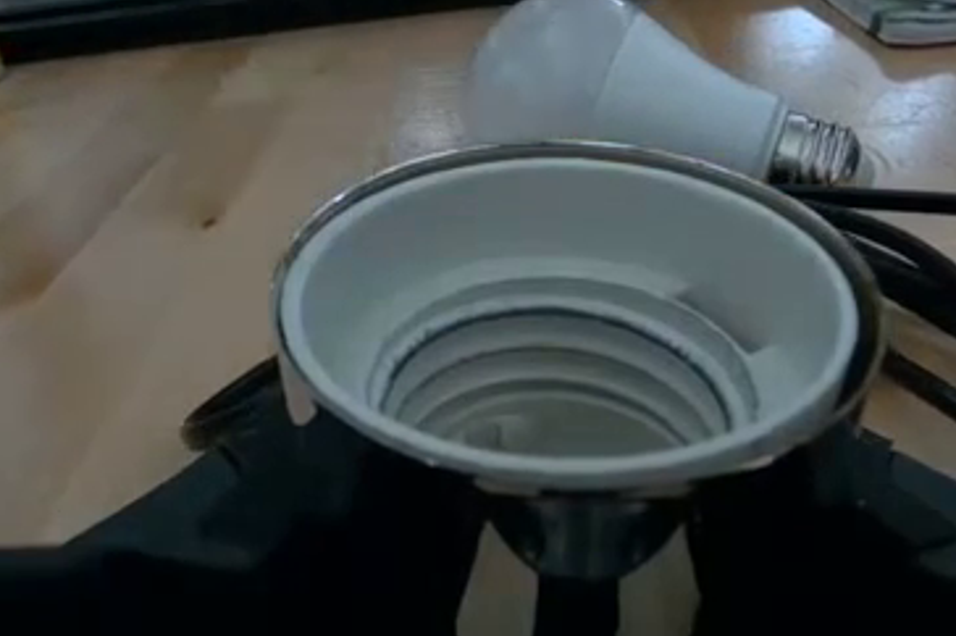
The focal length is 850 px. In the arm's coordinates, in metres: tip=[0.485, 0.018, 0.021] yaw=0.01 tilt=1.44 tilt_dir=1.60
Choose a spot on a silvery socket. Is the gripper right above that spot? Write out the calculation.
Silvery socket: at (573, 363)
Going straight down, the gripper lands at: (518, 373)
Offset right in the image ≈ 0.007 m
Offset up in the image ≈ 0.002 m
Image right, in the arm's axes = (cos(yaw), sin(yaw)) = (cos(0.01), sin(0.01)) = (1.000, 0.010)
Image up, in the arm's axes = (-sin(yaw), cos(yaw)) = (-0.010, 1.000)
Move = offset right × image right + offset up × image up = 0.007 × (1.000, 0.010) + 0.002 × (-0.010, 1.000) = (0.007, 0.002) m
Target = tip + move = (0.485, 0.018) + (0.007, 0.002) = (0.492, 0.020) m
Length of the move = √(0.007² + 0.002²) = 0.007 m
Lined up (within 0.02 m)? 0.007 < 0.02, so yes
